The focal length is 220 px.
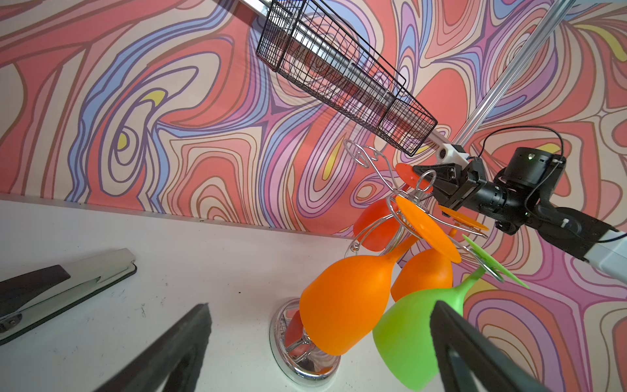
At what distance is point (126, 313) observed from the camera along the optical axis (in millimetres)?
323

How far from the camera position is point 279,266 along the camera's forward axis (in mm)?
550

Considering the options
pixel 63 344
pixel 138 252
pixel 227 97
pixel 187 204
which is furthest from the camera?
pixel 187 204

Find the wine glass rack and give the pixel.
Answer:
(306, 369)

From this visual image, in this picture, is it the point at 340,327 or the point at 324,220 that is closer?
the point at 340,327

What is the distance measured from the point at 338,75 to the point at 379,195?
462 millimetres

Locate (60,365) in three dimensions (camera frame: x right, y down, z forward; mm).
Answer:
(-298, 189, 255)

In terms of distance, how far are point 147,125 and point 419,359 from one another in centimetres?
56.8

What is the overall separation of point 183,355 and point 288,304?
43.1cm

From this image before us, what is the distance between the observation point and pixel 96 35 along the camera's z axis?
1.122ft

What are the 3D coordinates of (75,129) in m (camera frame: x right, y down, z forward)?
(-0.424, -0.104, 0.386)

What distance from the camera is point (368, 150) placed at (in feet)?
2.328

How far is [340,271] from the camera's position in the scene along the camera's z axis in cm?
24.3

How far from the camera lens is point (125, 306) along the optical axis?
1.076 ft

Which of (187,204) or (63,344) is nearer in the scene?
(63,344)

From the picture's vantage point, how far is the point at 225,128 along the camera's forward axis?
0.494 metres

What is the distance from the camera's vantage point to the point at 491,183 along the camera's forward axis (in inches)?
15.39

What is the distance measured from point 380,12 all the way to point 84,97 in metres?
0.611
